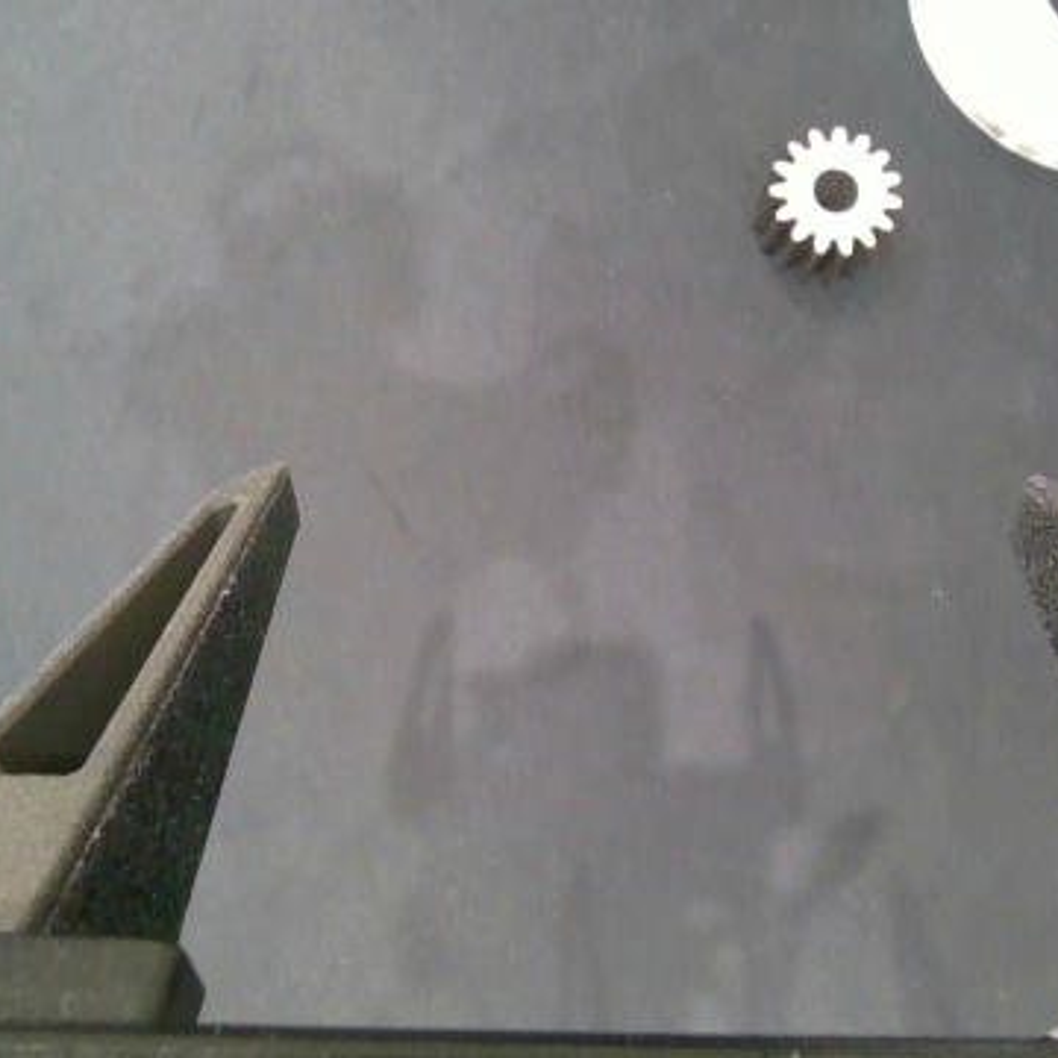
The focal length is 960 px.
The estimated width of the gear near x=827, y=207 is 3.7 cm.
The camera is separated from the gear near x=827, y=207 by 31.3 cm.
